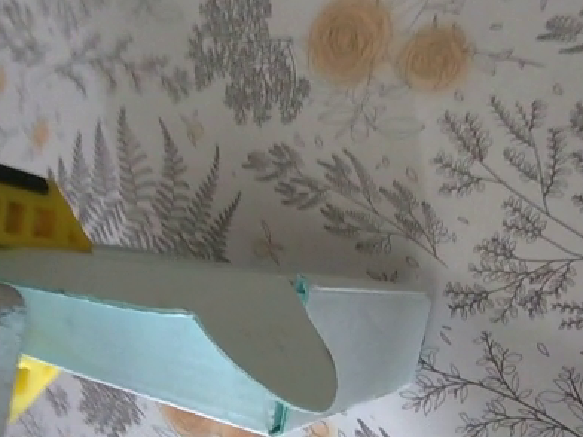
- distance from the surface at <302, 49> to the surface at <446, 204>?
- The distance of the surface at <302, 49> from the surface at <446, 204> is about 102 mm.
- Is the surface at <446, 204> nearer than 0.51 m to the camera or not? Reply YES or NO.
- YES.
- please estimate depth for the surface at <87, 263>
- The surface at <87, 263> sits 159 mm from the camera.
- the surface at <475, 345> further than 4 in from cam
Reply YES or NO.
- YES.
